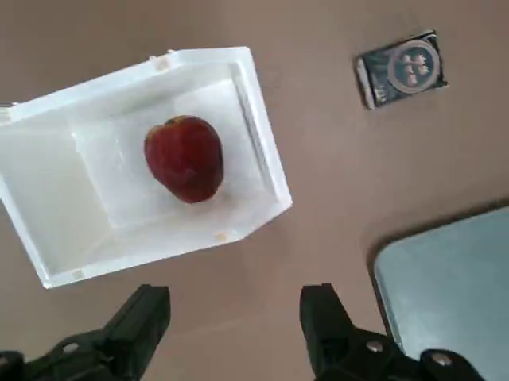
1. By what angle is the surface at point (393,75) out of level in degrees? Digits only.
3
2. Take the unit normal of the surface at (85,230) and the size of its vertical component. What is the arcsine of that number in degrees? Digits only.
0
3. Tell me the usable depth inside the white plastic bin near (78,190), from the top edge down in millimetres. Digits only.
109
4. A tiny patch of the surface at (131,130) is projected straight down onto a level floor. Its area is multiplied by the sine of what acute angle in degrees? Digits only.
90
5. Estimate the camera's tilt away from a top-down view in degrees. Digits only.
14
